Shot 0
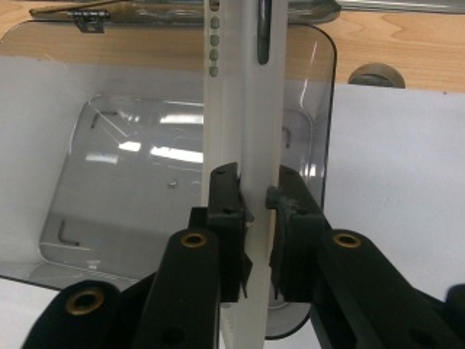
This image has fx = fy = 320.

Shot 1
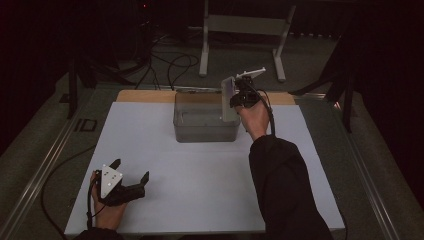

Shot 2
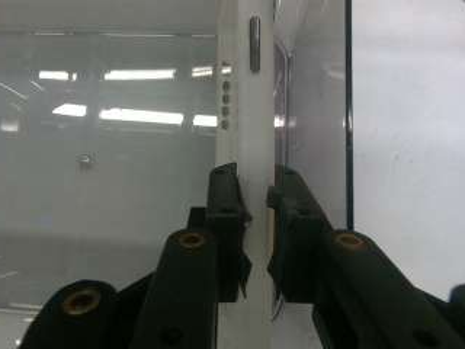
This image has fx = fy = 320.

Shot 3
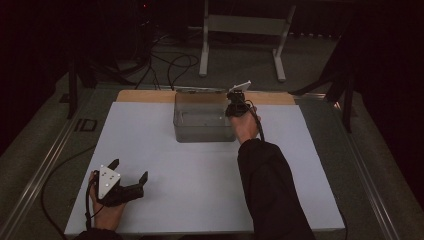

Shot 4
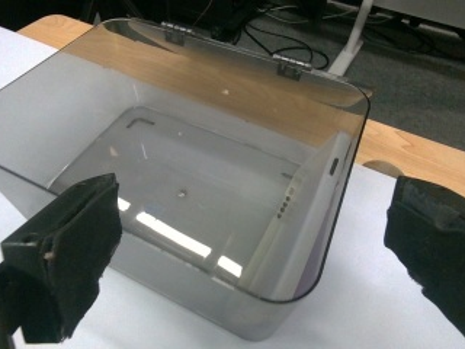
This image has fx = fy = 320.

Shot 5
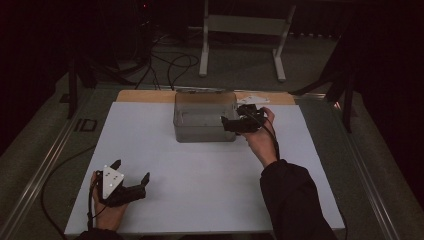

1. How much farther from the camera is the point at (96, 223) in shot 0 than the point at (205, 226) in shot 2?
7.6 in
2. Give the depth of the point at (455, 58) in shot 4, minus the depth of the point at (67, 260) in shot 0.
52.8 in
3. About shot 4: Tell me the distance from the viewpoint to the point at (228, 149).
12.5 in
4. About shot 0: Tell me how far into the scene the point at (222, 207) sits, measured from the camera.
3.2 in
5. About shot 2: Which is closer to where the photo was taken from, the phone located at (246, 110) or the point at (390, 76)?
The phone located at (246, 110)
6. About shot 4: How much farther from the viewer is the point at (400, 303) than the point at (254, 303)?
3.7 in
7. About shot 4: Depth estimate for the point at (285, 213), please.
10.9 in
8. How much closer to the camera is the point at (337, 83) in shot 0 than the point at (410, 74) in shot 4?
48.4 in
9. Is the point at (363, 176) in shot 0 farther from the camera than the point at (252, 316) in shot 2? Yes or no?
Yes
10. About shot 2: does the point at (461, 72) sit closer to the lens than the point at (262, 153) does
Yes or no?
No
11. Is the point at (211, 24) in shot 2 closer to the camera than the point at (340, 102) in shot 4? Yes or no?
Yes
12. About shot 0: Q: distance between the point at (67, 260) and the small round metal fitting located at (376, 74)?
12.8 in
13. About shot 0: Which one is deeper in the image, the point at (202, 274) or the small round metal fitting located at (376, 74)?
The small round metal fitting located at (376, 74)
